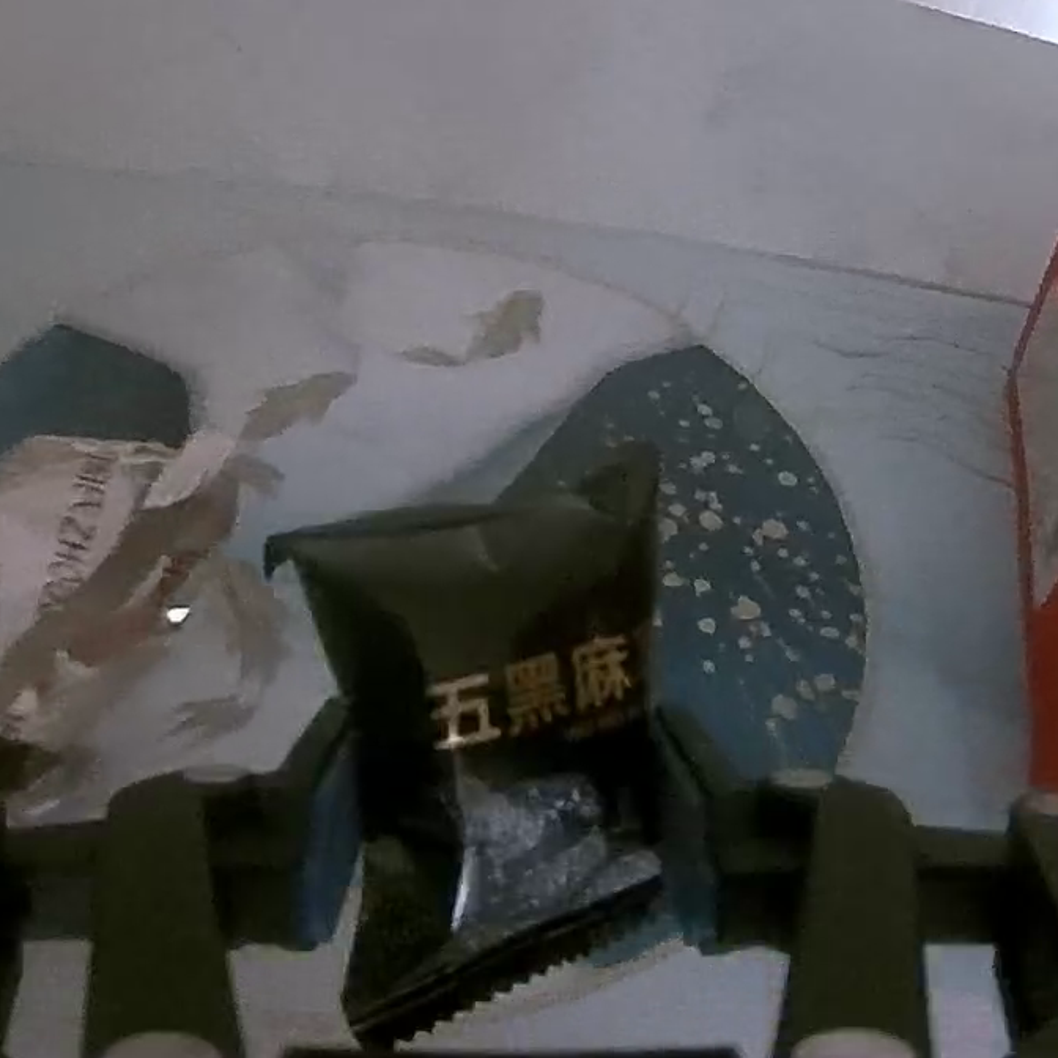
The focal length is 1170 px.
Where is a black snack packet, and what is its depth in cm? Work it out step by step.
Position in the image: (490, 638)
Edges: (460, 507), (541, 968)
Apparent span = √((541 - 460)² + (968 - 507)²) = 468 px
Real span ≈ 5.4 cm
Depth = focal length · real span / apparent span = 1170 · 5.4 / 468 = 13.5 cm
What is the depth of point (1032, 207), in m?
0.44
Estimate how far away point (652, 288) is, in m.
0.37
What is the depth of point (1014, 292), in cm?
39.2
